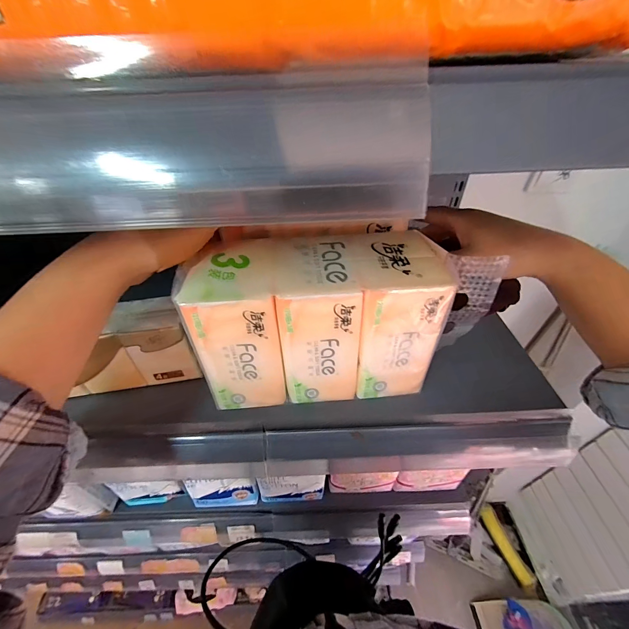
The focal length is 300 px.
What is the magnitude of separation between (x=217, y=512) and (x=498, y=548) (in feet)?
4.528

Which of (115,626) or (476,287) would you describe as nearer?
(476,287)

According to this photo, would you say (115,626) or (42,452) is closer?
(42,452)

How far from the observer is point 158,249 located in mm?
208

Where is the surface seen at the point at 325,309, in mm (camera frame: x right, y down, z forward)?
(8, -3, 215)

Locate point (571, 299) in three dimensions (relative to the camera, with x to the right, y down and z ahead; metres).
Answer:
(0.212, -0.012, 0.245)

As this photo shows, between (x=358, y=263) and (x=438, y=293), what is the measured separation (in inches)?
2.53

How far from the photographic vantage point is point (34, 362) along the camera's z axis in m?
0.174

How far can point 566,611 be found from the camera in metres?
1.125

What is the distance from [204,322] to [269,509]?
38.7cm

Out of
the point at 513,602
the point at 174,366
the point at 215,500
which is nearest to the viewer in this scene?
the point at 174,366

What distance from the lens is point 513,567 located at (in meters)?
1.216

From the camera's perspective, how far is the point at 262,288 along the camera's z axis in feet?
0.706

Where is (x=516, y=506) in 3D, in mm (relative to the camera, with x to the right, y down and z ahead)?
(877, 834, 1293)

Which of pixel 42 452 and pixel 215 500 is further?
pixel 215 500

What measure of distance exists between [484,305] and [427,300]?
0.089m

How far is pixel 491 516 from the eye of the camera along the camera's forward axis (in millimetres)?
1261

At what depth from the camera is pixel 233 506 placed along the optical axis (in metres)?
0.459

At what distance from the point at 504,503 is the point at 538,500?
238 mm

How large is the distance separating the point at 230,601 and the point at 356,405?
1.195 m

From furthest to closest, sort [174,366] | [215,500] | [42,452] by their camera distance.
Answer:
[215,500]
[174,366]
[42,452]

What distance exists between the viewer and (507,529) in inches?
51.85

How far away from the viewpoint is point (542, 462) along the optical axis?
3.584 ft
